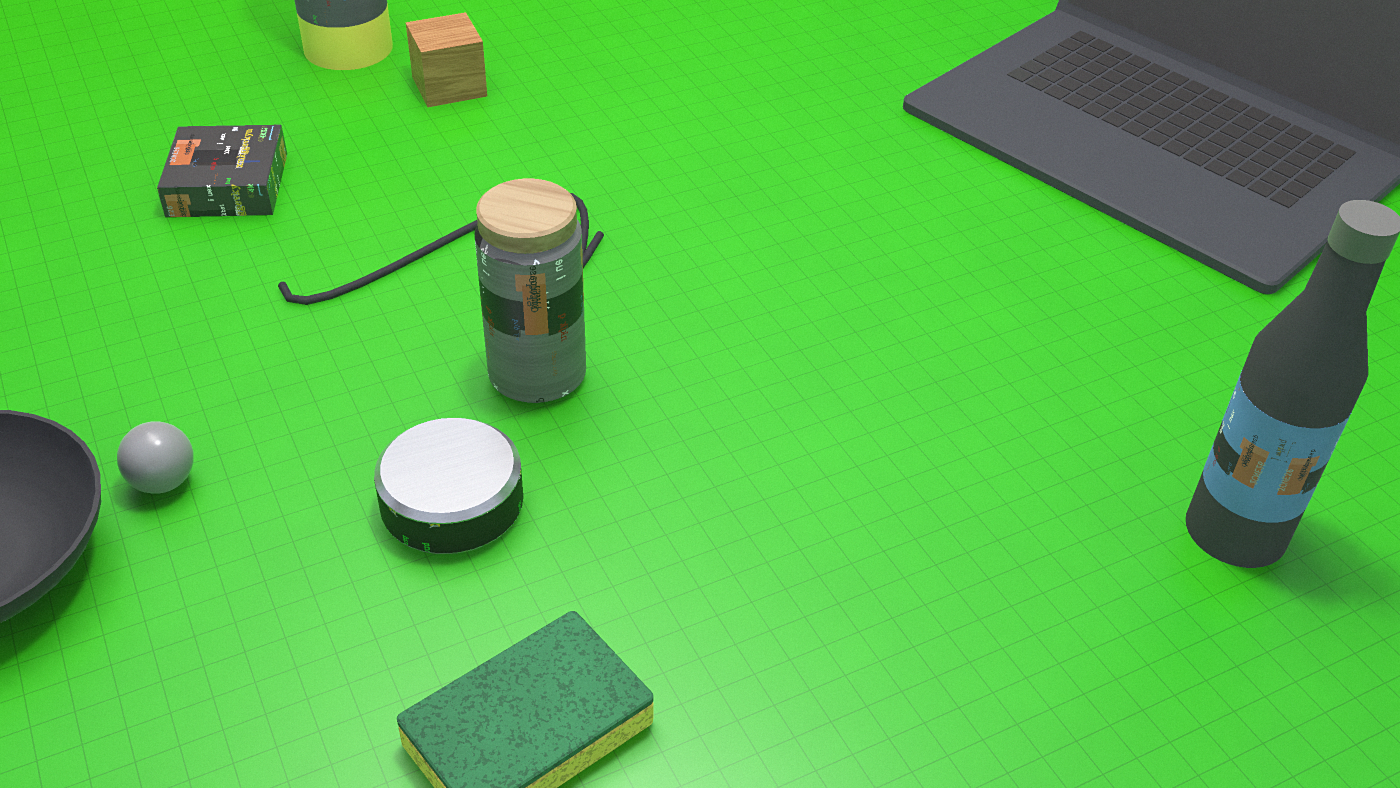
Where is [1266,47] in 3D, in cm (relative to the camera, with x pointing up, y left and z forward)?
(28.9, -47.3, 119.0)

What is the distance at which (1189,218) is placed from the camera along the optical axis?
1071 mm

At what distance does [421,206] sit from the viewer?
3.524 ft

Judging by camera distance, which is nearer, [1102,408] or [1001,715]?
[1001,715]

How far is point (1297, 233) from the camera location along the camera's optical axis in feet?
3.482

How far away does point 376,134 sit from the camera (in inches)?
45.02

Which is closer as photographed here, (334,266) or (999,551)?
(999,551)

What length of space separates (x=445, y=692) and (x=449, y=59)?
605 millimetres

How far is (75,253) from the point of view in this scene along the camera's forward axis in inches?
40.19

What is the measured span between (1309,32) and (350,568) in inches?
34.44

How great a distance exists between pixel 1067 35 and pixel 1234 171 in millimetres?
229

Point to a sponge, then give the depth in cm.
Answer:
[529,713], 72.0 cm

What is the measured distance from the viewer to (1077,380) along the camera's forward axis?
0.953 meters

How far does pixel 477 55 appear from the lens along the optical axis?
3.810 ft

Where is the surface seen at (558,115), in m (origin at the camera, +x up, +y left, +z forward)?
(0.229, 0.116, 1.172)

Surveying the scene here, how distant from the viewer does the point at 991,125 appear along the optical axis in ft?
3.798

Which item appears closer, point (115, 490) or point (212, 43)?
point (115, 490)

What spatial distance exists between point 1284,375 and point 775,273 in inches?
15.14
